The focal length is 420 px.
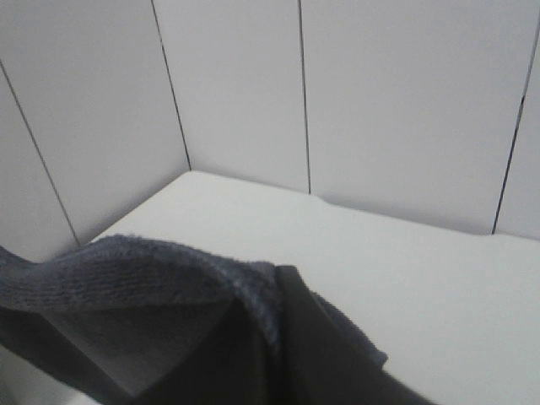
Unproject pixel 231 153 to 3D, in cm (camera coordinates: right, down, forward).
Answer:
(-8.7, -7.9, 94.9)

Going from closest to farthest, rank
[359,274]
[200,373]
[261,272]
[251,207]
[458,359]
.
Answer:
[200,373] → [261,272] → [458,359] → [359,274] → [251,207]

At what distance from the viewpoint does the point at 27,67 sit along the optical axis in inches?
26.57

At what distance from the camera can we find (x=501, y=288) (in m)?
0.649

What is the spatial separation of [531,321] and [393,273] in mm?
196

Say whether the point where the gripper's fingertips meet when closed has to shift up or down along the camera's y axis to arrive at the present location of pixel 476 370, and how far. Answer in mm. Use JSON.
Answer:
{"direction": "down", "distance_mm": 204}

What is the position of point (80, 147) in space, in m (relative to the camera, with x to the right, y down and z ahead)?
(-0.354, -0.076, 0.793)

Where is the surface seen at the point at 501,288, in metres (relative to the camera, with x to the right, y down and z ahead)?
(0.351, 0.153, 0.647)

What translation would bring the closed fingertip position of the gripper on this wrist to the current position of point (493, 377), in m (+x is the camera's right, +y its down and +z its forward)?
(0.280, 0.207, 0.416)

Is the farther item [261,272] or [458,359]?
[458,359]

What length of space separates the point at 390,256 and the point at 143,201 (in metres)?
0.558

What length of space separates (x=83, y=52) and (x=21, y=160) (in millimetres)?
214

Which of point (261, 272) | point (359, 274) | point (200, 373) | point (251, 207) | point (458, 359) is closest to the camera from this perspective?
point (200, 373)

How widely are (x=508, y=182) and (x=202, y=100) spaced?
0.601m

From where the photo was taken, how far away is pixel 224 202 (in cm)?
90.7

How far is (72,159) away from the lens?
788mm

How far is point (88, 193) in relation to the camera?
0.839m

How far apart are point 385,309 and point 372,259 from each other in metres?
0.105

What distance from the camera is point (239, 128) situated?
0.898 meters

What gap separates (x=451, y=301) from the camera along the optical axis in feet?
2.098

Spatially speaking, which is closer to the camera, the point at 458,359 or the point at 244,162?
the point at 458,359

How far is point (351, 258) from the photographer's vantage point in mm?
735

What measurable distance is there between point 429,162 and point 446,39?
20.5cm

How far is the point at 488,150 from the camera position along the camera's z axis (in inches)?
26.22

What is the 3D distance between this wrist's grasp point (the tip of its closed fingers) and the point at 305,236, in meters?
0.676

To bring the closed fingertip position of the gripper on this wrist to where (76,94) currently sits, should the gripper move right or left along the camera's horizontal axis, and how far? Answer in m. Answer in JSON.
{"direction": "left", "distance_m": 0.345}

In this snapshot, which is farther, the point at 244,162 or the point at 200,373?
the point at 244,162
